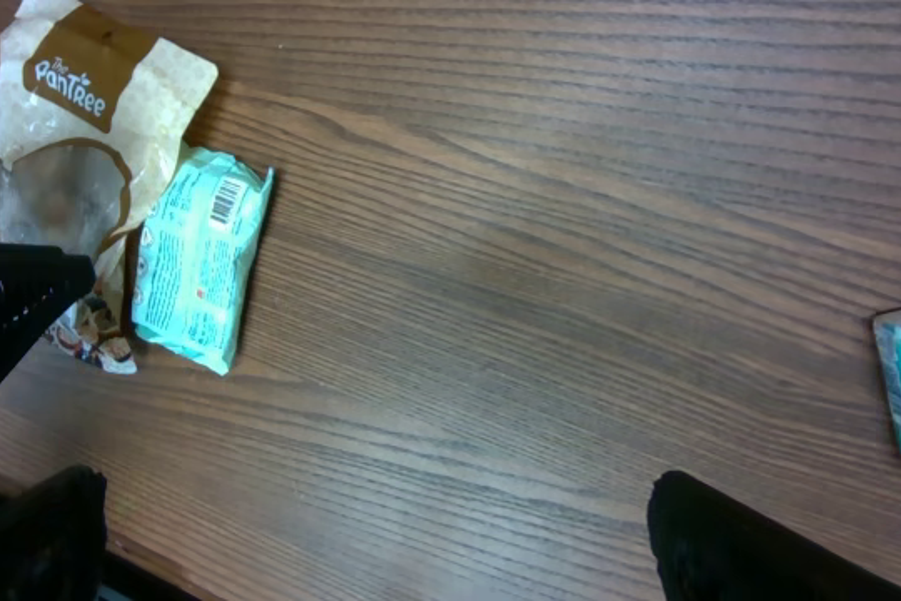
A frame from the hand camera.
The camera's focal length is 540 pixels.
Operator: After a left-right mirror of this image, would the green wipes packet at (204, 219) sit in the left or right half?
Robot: right
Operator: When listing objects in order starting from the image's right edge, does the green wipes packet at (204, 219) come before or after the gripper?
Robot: after
